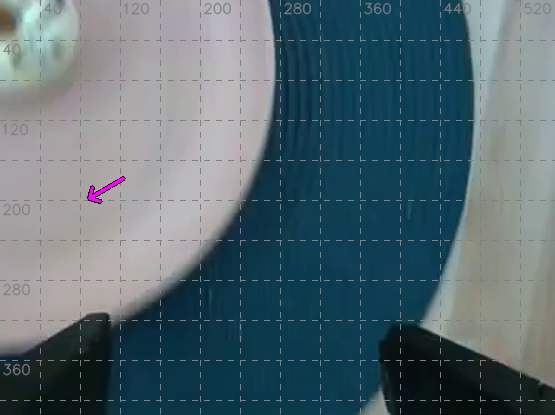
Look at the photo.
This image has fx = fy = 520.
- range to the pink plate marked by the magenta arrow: 7.5 in
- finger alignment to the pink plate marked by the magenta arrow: Left by 2.1 in; up by 0.3 in
